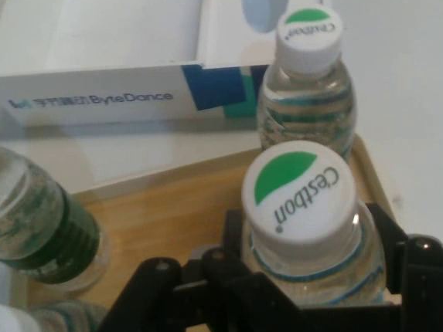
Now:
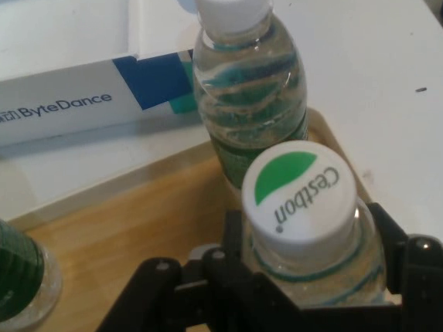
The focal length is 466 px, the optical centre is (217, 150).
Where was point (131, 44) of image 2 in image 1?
[199, 54]
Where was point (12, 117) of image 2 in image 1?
[82, 102]
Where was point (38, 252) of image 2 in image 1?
[96, 227]
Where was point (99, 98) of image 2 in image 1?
[161, 96]
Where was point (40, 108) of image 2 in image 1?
[109, 98]
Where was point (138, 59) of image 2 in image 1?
[203, 67]
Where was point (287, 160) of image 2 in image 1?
moved
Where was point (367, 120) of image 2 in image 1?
[405, 149]
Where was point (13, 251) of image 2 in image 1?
[79, 225]
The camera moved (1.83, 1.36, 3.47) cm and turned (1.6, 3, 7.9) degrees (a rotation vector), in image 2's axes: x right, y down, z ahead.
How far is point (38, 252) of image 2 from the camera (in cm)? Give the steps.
Match in image 1: (96, 227)
Lens distortion: small
Corrected for the turn = (96, 227) rotated by (-1.6, -3, -7.9) degrees = (82, 260)
Disparity in x = 82 − 38 = 44 px
Pixels from centre = 82 − 217 = -135 px
Depth = (focal length × move right − pixels from centre × move ahead) / disparity = (466 × 1.83 − (-135) × 3.47) / 44 = (852.78 − (-468.45)) / 44 = 1321.23 / 44 = 30.0 cm
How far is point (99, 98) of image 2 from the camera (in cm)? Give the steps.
Match in image 1: (161, 96)
Lens distortion: small
Corrected for the turn = (161, 96) rotated by (-1.6, -3, -7.9) degrees = (130, 119)
Disparity in x = 130 − 99 = 31 px
Pixels from centre = 130 − 217 = -87 px
Depth = (focal length × move right − pixels from centre × move ahead) / disparity = (466 × 1.83 − (-87) × 3.47) / 31 = (852.78 − (-301.89)) / 31 = 1154.67 / 31 = 37.2 cm
